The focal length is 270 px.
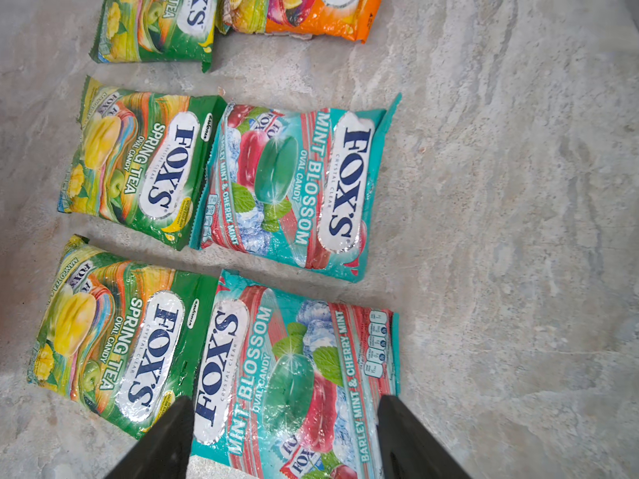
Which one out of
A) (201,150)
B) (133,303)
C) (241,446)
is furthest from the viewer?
(201,150)

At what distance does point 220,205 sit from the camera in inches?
8.52

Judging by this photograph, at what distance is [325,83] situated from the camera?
0.27 meters

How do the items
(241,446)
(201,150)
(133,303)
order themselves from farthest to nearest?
1. (201,150)
2. (133,303)
3. (241,446)

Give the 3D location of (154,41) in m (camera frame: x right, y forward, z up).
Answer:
(-0.167, 0.262, 0.185)

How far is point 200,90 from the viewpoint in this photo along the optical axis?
0.916 ft

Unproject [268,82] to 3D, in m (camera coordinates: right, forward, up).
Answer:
(-0.053, 0.274, 0.146)

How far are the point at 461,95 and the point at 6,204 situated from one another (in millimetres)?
483

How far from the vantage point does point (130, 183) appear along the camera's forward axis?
0.23 metres

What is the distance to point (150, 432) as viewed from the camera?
0.07 meters

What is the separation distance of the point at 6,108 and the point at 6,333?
26.1cm

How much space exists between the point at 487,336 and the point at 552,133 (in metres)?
0.15

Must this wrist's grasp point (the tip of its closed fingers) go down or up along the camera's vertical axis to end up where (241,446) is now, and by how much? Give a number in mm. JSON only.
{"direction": "down", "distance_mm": 82}

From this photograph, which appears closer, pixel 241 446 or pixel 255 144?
pixel 241 446

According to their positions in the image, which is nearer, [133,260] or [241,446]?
[241,446]

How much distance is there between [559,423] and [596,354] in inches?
1.95

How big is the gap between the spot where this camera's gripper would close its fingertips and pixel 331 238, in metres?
0.13

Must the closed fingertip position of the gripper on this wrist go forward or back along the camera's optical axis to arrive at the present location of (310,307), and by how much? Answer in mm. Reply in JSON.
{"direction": "forward", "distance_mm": 114}

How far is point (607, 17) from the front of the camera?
0.836 ft

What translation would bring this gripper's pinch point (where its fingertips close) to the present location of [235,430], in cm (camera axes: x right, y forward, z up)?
(-4.7, 8.9, -7.2)

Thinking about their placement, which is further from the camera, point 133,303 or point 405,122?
point 405,122

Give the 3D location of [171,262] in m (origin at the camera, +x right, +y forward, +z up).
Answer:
(-0.143, 0.241, -0.021)

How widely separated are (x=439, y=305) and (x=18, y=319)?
406 millimetres

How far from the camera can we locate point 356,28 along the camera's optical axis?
9.85 inches

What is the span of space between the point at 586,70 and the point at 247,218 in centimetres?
28.4

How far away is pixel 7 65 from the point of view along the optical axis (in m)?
0.31

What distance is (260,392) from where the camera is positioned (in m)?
0.18
